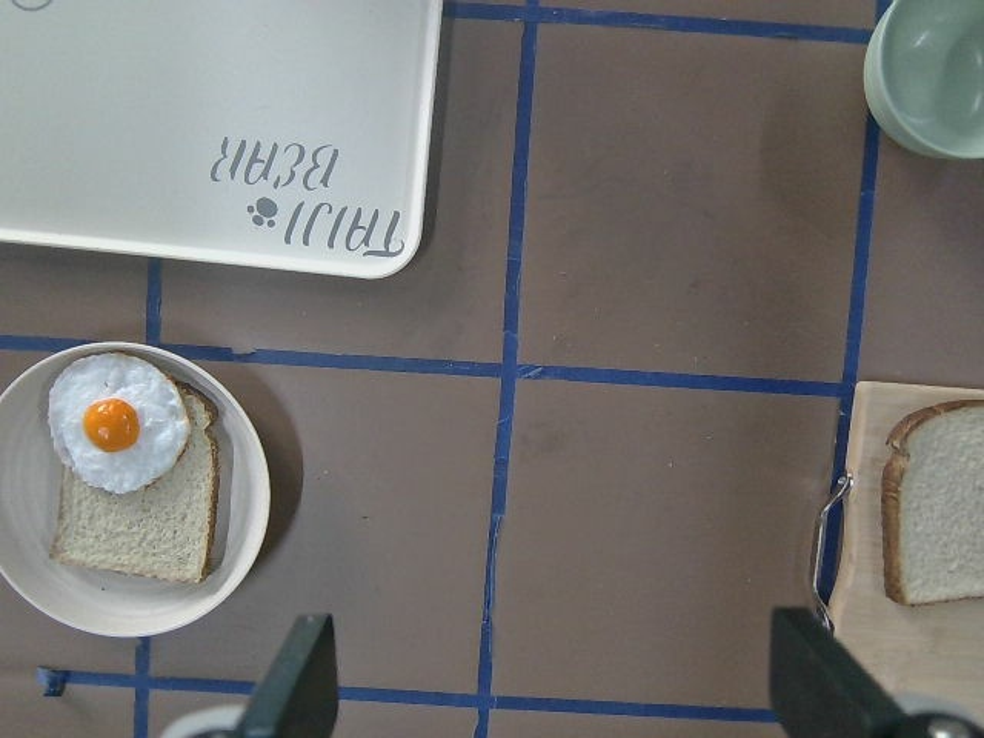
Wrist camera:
In camera coordinates, the bread at pixel (934, 469) has a depth of 47.6 cm.
Centering the tool tip on the bread at pixel (934, 469) calls for a sideways translation of 28.0 cm right.
